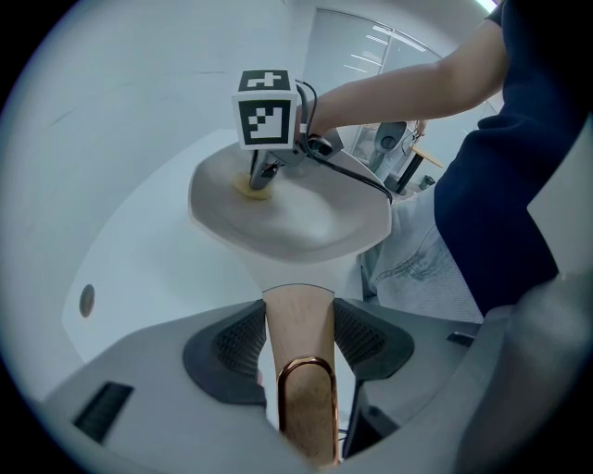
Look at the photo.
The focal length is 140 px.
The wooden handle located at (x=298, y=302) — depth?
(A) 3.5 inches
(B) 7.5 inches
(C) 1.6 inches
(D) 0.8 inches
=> A
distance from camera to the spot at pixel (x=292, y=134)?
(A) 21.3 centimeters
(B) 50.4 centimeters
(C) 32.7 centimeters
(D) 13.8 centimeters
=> D
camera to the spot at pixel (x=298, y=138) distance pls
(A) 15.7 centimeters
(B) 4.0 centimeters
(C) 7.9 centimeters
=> A
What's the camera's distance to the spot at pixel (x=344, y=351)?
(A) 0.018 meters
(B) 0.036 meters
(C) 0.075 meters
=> C
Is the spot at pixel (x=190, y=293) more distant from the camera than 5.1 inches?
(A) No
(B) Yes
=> B
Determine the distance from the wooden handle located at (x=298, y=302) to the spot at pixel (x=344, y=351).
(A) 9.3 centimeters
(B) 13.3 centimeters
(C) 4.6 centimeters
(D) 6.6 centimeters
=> C
